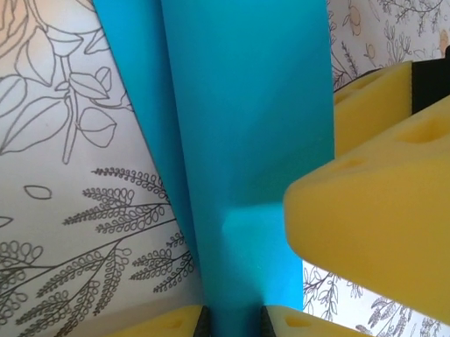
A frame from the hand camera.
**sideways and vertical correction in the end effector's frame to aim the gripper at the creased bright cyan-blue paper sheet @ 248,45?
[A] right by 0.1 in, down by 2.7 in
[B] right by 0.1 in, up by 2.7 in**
B

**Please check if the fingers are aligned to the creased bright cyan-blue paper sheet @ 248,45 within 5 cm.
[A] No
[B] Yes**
A

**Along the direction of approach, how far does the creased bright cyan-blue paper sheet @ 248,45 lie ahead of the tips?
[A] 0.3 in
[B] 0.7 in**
B

